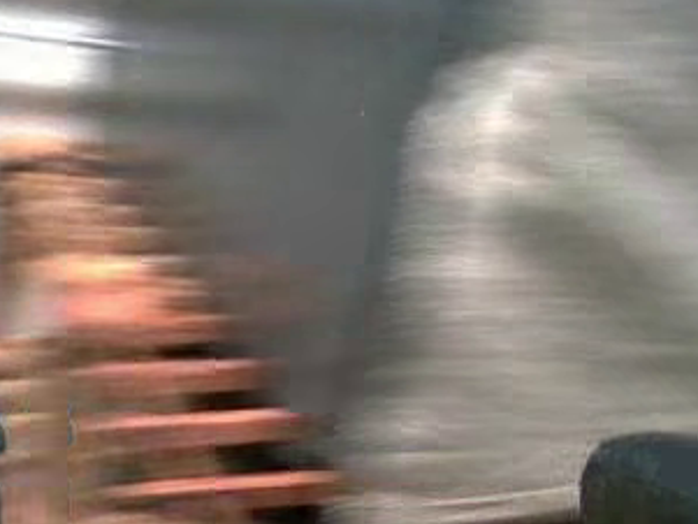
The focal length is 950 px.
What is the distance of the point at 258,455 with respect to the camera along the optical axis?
0.388m

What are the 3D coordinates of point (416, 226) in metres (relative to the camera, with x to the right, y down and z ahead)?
(0.021, -0.011, 0.311)

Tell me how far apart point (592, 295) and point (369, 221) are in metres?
0.093

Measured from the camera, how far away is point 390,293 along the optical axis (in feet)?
1.043

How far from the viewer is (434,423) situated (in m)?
0.348

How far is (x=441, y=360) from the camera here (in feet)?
1.108

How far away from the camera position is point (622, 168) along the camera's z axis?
33.3cm

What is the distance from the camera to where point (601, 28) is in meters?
0.307

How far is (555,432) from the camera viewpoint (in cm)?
37.8

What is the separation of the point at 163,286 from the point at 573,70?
10.66 inches

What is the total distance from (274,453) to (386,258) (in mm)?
111

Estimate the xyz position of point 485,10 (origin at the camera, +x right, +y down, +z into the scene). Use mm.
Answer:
(39, -72, 292)

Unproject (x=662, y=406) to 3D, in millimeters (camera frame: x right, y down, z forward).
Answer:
(127, 60, 400)

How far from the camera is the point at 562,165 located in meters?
0.322

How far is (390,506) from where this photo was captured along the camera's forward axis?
14.05 inches

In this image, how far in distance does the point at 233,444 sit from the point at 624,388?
15.8cm

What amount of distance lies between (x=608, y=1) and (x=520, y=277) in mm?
90

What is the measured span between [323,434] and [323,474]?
1.6 centimetres
